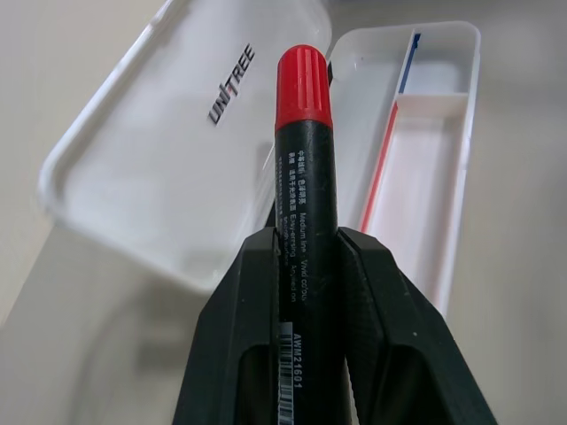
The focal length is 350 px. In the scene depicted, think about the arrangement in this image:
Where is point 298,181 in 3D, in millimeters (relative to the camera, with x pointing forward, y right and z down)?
(98, 4, -9)

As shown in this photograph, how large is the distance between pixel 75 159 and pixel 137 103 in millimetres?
33

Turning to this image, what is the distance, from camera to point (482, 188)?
0.505ft

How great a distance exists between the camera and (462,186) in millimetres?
154

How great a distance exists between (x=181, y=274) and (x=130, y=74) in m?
0.081

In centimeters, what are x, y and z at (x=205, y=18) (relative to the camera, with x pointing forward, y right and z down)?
(15.9, -3.6, -9.0)

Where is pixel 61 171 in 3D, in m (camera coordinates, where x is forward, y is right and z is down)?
(0.115, -0.073, -0.014)

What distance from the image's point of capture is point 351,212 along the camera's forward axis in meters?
0.170

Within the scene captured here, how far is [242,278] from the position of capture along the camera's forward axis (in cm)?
7.0

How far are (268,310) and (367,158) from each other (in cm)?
13.8

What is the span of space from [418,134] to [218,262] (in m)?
0.121

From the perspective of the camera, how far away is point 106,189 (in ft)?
0.413

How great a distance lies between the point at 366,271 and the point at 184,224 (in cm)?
9.7

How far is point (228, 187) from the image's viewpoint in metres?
0.167

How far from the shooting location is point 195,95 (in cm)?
15.4

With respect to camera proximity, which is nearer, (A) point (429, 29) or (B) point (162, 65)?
(B) point (162, 65)

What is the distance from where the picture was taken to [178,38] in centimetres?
14.8

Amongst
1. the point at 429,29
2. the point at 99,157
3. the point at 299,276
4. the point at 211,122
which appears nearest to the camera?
the point at 299,276

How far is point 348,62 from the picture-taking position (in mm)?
227

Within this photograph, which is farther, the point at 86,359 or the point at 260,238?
the point at 86,359

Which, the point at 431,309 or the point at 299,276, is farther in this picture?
the point at 299,276

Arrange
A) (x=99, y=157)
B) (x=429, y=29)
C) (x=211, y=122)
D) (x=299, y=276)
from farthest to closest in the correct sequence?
(x=429, y=29) > (x=211, y=122) > (x=99, y=157) > (x=299, y=276)

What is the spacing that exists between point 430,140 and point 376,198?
0.143ft
